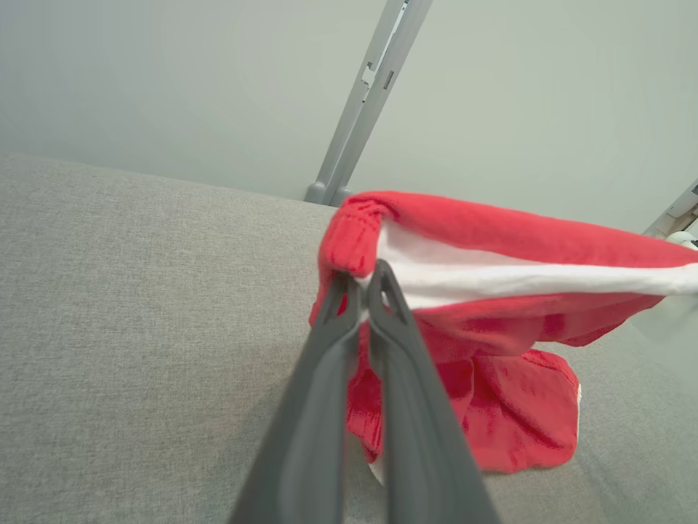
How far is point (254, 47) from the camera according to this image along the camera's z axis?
1.818 ft

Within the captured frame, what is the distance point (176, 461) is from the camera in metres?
0.182

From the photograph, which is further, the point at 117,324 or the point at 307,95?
the point at 307,95

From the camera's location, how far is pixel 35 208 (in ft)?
0.865

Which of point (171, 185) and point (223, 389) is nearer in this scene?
point (223, 389)

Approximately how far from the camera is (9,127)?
52.4 cm

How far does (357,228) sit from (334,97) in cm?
63.1

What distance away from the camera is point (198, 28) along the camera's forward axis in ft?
1.688

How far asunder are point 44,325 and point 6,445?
6.8cm

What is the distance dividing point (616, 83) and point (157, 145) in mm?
999

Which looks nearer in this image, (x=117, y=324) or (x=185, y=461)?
(x=185, y=461)

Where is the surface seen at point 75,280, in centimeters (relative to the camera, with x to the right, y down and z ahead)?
(-18.0, 1.2, 23.1)

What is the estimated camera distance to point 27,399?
6.88 inches

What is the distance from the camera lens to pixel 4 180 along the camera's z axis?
274 millimetres

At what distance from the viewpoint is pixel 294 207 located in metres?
0.426

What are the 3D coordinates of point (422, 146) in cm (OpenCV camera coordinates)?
(16.4, -25.9, 78.0)

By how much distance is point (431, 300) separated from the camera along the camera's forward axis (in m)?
0.121

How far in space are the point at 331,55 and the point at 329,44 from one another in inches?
0.72

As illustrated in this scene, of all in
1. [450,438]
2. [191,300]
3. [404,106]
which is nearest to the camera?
[450,438]

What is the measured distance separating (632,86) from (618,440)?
2.807 ft

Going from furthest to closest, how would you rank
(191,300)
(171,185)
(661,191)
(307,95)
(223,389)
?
(661,191) → (307,95) → (171,185) → (191,300) → (223,389)

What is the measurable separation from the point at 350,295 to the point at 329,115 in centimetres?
65.6

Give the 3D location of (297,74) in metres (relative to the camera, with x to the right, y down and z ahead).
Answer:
(-0.088, -0.326, 0.603)
